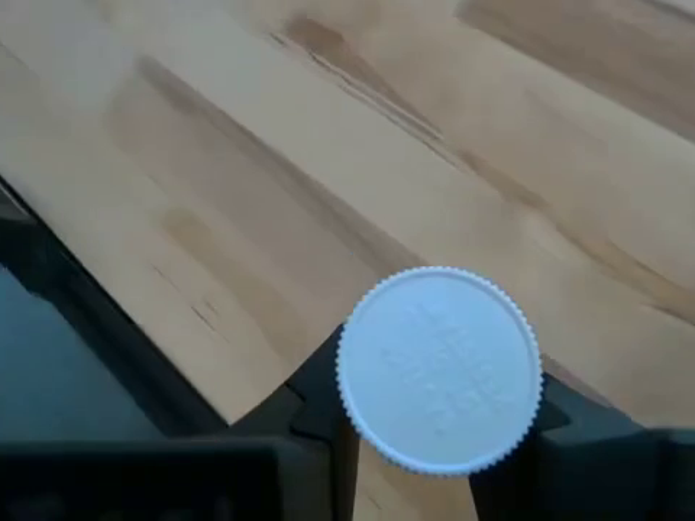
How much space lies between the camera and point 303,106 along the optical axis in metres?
0.200

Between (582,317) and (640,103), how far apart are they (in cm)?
8.0

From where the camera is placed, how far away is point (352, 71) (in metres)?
0.197

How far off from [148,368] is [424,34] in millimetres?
178

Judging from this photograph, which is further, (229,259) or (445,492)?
(229,259)

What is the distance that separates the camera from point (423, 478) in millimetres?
156

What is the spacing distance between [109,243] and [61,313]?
0.037 meters

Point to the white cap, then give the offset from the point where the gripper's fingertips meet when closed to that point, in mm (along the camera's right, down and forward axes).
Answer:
[437,369], offset (-3, -4, -49)

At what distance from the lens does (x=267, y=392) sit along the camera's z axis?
7.00 inches

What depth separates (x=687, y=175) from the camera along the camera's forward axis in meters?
0.152

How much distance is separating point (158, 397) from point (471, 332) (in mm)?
165

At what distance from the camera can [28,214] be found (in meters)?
0.215

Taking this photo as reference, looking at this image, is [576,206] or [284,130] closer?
[576,206]

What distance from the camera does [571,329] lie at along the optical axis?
153mm

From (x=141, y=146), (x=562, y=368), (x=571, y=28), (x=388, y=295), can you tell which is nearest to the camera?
(x=388, y=295)

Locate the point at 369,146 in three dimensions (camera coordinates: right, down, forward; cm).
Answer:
(0.9, -4.5, 18.7)

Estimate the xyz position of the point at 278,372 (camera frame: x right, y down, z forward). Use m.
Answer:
(-0.026, 0.042, 0.178)

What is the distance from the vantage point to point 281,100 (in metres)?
0.204
